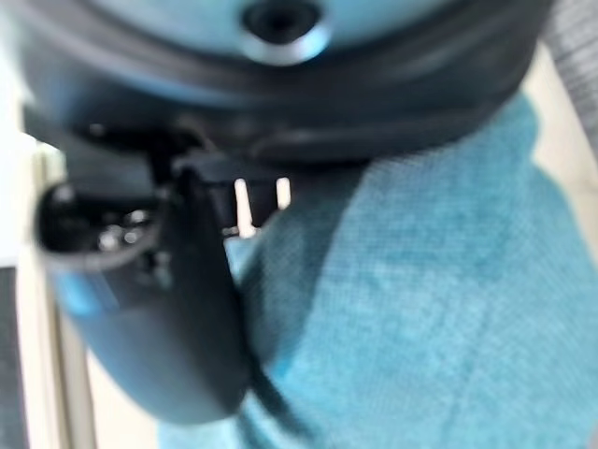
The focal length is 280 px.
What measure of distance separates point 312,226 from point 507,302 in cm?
5.4

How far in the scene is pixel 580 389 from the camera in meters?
0.08

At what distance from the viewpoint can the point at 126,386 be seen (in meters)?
0.07

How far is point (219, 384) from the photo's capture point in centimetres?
8.1

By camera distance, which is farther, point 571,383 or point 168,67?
point 571,383

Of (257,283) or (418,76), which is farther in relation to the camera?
(257,283)

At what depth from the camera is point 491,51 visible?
4.7cm

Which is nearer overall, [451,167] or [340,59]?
[340,59]

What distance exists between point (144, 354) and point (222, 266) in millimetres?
28

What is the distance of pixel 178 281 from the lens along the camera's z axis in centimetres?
6.3

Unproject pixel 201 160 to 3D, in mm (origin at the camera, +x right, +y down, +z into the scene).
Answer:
(-23, -18, 68)

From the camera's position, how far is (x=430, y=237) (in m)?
0.08

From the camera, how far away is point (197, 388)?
0.259ft

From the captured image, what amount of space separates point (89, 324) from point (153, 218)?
0.03 m

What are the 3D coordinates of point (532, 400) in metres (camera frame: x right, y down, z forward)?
(0.066, 0.047, 0.078)

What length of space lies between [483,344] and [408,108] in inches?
2.46

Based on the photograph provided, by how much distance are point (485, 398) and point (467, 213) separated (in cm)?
5.2

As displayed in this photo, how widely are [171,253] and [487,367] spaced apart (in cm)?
8.4

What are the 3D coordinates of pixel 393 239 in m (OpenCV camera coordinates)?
(0.026, 0.002, 0.077)

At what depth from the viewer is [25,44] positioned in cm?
4.1

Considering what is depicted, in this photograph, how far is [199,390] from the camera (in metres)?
0.08
